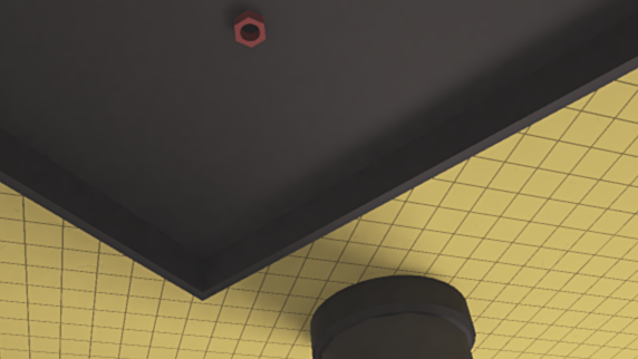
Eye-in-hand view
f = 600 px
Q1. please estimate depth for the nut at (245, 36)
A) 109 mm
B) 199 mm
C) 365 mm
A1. B

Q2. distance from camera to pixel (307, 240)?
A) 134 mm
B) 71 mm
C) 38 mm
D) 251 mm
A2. D

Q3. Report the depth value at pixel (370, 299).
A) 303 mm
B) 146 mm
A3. A

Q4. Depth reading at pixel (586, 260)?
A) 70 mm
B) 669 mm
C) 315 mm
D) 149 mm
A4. C

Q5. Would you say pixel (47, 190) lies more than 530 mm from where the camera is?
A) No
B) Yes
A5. A

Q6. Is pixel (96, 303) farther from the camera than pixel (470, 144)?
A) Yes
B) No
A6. A

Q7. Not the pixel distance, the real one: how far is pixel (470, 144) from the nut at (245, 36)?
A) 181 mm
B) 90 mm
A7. B

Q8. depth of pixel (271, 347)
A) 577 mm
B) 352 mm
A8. B

